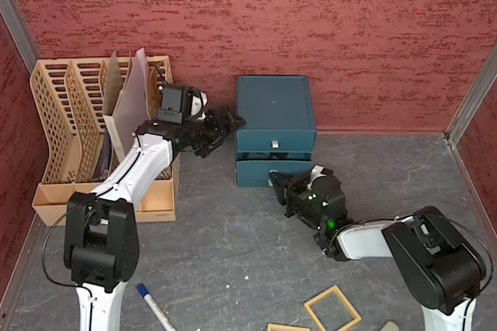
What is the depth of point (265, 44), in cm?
103.4
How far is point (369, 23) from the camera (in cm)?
98.9
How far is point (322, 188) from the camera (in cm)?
79.9
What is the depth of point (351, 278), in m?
0.94
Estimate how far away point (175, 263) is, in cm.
96.4
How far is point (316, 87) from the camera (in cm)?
113.7
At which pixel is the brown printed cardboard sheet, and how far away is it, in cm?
(114, 76), 98.6 cm
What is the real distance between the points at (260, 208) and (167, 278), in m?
0.30
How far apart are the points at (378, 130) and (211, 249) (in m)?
0.66
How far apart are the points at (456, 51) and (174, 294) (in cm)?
93.4
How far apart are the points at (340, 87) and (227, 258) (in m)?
0.57
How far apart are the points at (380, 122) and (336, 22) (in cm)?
39.0
